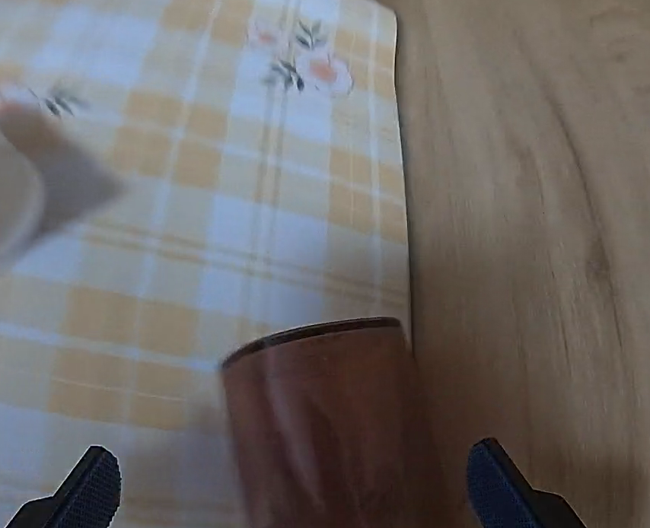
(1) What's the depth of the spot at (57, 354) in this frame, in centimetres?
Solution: Around 14.7 cm.
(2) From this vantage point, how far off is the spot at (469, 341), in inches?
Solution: It's 7.8 in away.
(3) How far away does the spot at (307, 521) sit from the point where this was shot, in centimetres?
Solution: The camera is 12.9 cm from the spot at (307, 521).
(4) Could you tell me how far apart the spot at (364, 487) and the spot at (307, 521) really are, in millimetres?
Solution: It's about 21 mm.
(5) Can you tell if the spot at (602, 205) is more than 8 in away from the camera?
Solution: No
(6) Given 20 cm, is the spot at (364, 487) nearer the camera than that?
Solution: Yes
